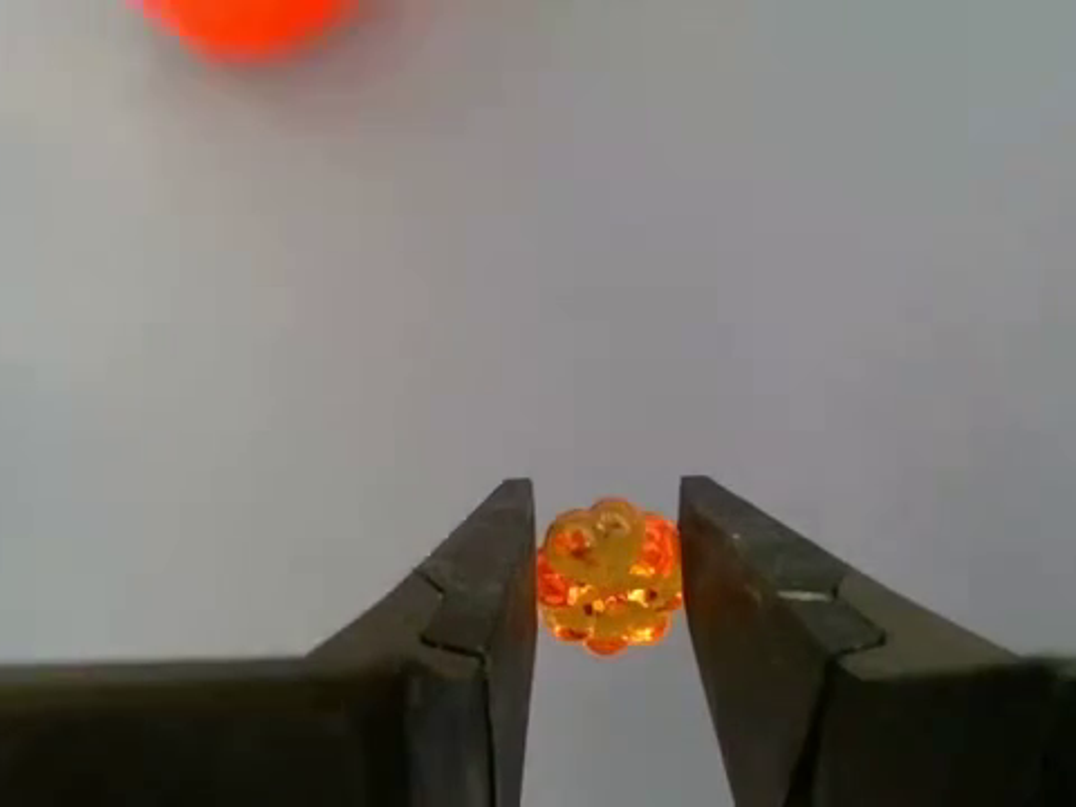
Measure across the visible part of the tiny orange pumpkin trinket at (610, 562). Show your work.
Real span ≈ 2.2 cm
Opposite edges: (610, 498), (610, 653)
Span in pixels = 653 - 498 = 155 px
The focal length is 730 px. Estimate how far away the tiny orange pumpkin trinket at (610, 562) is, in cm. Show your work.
Depth = focal length × real span / span in pixels = 730 × 2.2 / 155 = 10.4 cm
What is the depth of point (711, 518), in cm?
9.1
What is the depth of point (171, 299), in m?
0.247
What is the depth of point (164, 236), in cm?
25.8
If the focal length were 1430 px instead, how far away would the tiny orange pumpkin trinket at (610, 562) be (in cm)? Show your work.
Depth = focal length × real span / span in pixels = 1430 × 2.2 / 155 = 20.3 cm
